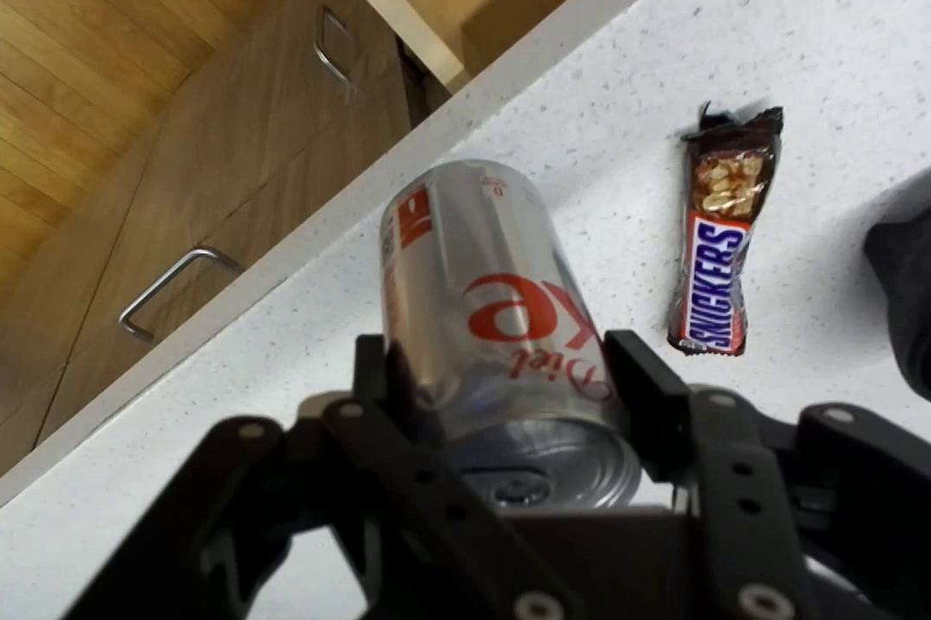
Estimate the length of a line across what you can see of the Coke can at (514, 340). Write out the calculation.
Physical size ≈ 4.6 cm
Edge pixels: (408, 380), (588, 314)
Size in pixels = √((588 - 408)² + (380 - 314)²) = 192 px
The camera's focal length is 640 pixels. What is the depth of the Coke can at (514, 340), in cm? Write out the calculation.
Depth = focal length × physical size / size in pixels = 640 × 4.6 / 192 = 15.3 cm
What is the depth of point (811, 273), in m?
0.300
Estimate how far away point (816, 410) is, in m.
0.124
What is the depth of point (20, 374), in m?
0.742
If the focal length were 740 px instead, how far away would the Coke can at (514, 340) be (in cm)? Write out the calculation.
Depth = focal length × physical size / size in pixels = 740 × 4.6 / 192 = 17.7 cm
